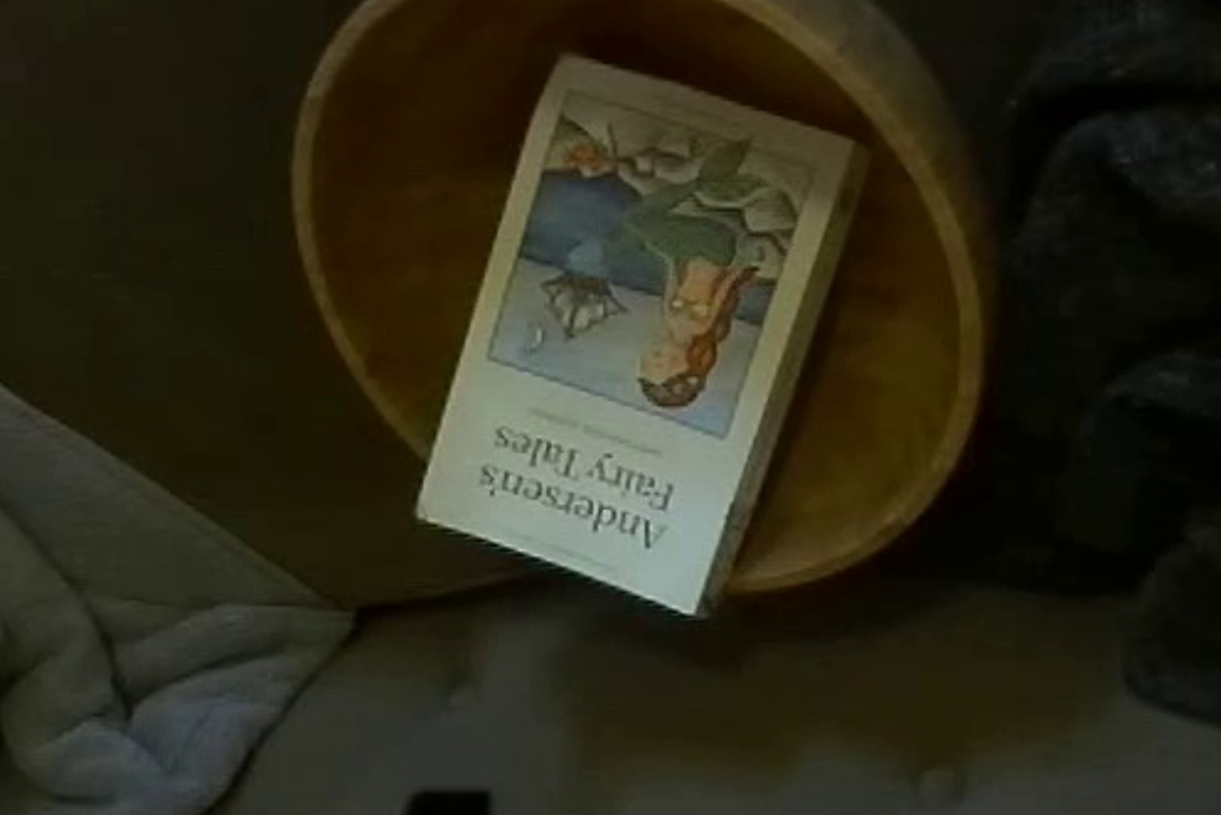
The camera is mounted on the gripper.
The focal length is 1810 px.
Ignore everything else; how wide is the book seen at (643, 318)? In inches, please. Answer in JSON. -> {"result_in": 5.2}
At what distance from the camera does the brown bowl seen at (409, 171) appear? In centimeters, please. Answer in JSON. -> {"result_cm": 72.3}
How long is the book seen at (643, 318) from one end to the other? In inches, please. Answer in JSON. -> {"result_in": 7.5}
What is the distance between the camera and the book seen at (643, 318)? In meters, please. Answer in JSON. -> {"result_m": 0.709}
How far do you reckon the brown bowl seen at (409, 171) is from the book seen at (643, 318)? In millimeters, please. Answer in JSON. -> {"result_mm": 113}
